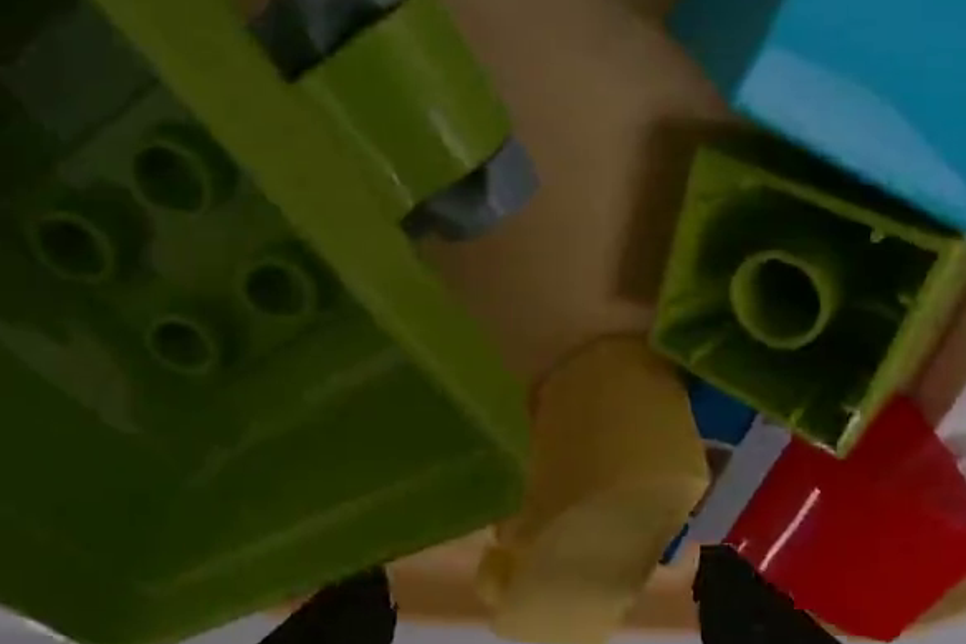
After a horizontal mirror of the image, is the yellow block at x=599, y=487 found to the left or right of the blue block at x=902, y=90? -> right
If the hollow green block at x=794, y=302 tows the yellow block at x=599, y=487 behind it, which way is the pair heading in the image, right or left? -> right
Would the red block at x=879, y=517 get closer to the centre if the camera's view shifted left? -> no
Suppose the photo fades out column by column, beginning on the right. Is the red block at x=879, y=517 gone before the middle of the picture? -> yes
